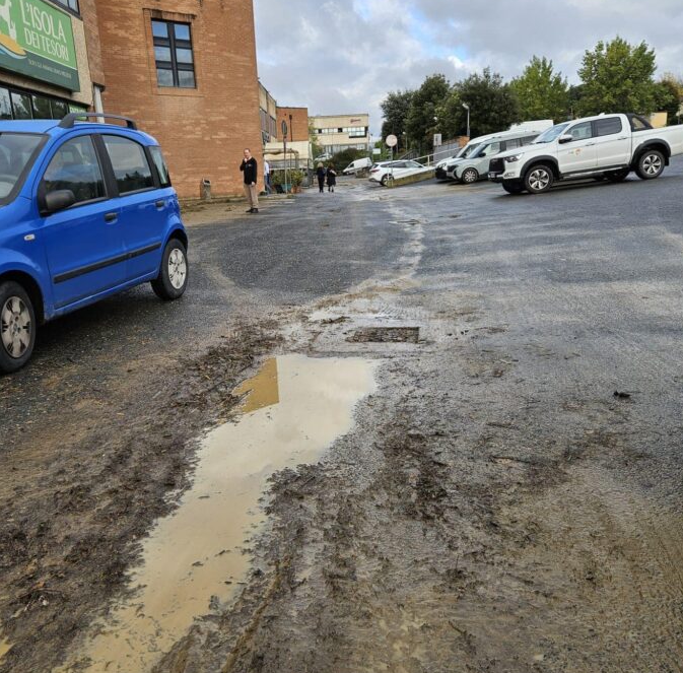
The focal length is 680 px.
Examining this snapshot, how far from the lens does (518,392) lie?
4303mm

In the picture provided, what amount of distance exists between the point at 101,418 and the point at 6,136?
3059 millimetres

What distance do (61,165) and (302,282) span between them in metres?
3.56

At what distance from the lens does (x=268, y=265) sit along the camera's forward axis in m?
10.2

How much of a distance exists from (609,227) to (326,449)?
9.58 meters

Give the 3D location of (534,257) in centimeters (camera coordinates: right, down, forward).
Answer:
(266, -109, 951)

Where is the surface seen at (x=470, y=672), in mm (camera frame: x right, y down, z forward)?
(373, 975, 1994)

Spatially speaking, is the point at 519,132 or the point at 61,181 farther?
the point at 519,132

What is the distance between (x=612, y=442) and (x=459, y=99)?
2404 inches

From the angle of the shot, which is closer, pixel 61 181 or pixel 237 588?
pixel 237 588

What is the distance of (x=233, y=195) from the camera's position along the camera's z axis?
1189 inches

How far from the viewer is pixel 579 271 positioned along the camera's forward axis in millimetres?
8353

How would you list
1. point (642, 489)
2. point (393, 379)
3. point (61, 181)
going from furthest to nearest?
point (61, 181) → point (393, 379) → point (642, 489)

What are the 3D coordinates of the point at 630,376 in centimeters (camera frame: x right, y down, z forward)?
(189, 26, 453)

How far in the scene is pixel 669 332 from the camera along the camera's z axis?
556 cm

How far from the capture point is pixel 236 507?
9.75 ft

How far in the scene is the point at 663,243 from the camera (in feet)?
32.3

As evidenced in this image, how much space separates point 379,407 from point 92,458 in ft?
5.41

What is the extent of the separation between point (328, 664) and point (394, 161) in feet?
143

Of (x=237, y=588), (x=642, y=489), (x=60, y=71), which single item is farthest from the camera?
(x=60, y=71)

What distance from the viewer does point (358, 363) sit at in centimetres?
507

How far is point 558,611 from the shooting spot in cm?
225
